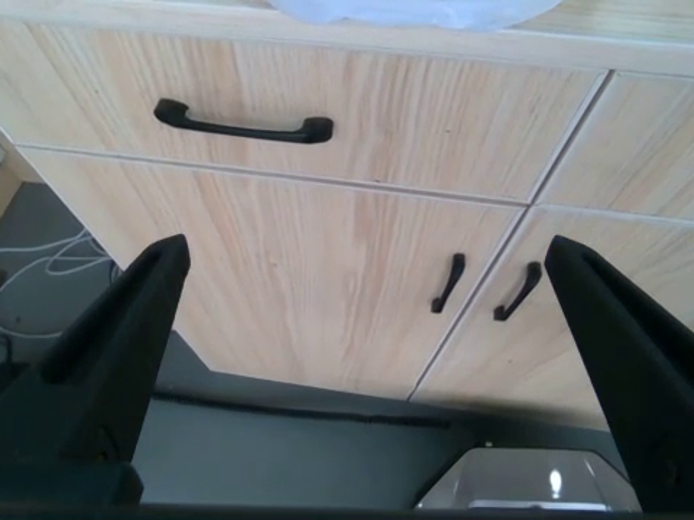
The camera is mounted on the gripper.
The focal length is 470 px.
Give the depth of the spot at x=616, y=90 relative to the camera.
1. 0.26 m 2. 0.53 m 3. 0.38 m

1.

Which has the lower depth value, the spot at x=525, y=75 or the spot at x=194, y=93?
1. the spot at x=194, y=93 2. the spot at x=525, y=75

2.

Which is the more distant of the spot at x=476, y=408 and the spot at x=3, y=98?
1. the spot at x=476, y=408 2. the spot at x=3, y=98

1.

